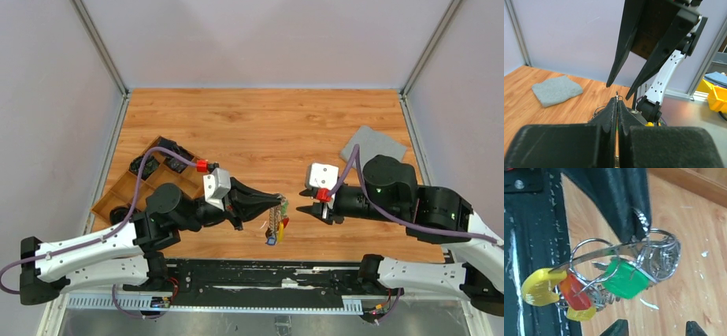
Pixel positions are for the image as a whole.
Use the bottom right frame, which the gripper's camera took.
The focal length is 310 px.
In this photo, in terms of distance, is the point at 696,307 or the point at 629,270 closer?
the point at 629,270

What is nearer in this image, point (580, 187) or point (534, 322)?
point (580, 187)

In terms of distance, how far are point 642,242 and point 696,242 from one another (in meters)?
0.421

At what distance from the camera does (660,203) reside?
562 mm

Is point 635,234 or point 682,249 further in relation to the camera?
point 682,249

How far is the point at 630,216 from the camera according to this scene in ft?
0.445

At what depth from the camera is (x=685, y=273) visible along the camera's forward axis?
518 mm

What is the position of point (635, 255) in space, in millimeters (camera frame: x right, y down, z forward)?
(10, 2, 143)

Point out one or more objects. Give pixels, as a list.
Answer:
- keyring (647,250)

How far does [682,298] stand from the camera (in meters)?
0.502

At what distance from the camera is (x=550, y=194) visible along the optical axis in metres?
0.549

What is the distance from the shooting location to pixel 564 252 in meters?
0.517

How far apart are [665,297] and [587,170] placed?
0.376 meters

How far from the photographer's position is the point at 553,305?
491 millimetres

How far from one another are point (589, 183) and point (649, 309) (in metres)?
0.363

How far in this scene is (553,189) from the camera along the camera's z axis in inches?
21.82

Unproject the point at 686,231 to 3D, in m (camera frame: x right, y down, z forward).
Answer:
(0.126, -0.036, 0.546)

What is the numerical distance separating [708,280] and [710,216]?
0.125 metres
